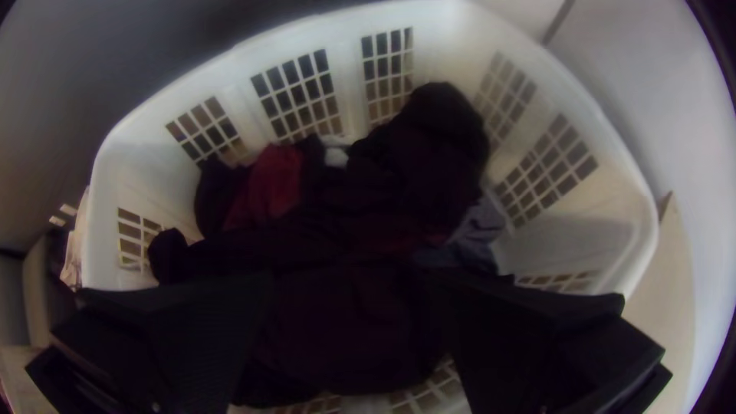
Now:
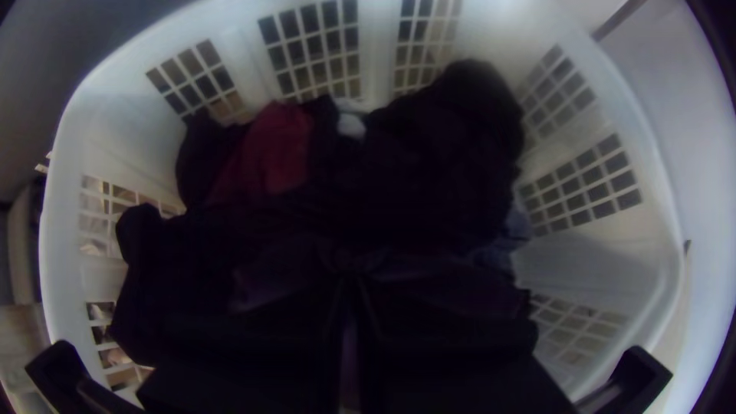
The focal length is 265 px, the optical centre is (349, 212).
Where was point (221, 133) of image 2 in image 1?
[230, 172]
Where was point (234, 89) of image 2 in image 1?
[238, 136]
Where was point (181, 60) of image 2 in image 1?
[193, 114]
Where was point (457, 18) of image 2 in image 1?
[411, 50]
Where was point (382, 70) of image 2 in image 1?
[357, 106]
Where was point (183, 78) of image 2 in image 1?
[196, 129]
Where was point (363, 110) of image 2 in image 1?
[346, 143]
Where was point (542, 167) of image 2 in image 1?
[508, 164]
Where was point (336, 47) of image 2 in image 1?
[316, 93]
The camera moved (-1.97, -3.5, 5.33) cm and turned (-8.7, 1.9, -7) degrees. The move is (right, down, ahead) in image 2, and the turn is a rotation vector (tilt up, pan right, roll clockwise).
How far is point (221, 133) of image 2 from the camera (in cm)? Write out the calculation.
Same point in image 1: (230, 172)
Lens distortion: too large to triangulate
Depth ≈ 26.2 cm
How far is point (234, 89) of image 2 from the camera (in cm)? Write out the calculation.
Same point in image 1: (238, 136)
Lens distortion: too large to triangulate
Depth ≈ 25.4 cm
